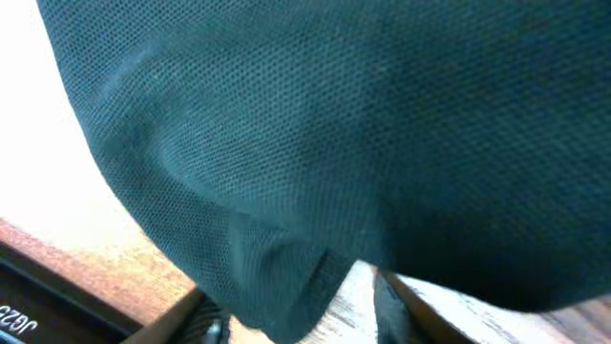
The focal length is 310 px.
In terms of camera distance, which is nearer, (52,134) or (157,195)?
(157,195)

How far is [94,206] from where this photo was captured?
11.2cm

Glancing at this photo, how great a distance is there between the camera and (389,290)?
0.077 m

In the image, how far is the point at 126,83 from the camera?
0.068m

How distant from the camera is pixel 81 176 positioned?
0.346 ft

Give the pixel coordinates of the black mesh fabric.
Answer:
(315, 143)

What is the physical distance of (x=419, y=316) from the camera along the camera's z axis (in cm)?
6.4

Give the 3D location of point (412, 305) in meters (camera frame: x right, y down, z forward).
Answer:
(0.024, 0.029, 0.068)

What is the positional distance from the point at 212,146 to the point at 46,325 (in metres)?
0.131

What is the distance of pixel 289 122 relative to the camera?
0.055m

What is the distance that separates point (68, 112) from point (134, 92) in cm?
4.2

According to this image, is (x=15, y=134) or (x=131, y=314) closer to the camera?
(x=15, y=134)

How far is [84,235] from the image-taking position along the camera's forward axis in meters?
0.123

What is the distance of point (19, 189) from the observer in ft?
0.385

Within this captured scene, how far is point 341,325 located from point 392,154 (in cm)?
8.4

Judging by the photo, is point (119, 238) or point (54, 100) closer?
point (54, 100)

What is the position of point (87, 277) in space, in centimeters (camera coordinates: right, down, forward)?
(-9.9, 4.7, 13.8)

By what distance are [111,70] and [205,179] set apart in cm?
3.5
